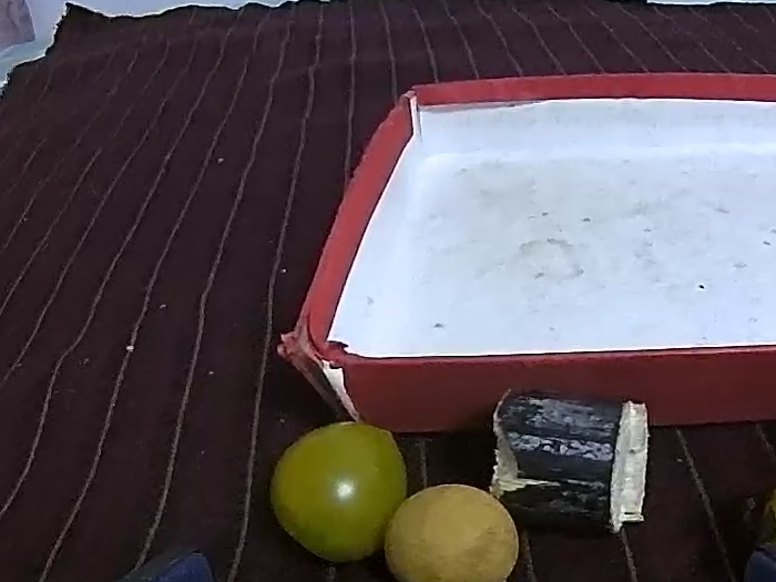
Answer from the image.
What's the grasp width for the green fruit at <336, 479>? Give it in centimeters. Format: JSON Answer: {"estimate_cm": 3.0}
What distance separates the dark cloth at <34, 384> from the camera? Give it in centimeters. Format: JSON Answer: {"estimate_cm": 26.3}
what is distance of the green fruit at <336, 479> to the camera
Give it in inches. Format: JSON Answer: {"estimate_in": 7.5}
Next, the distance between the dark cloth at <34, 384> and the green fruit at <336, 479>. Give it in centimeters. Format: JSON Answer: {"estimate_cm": 14.5}
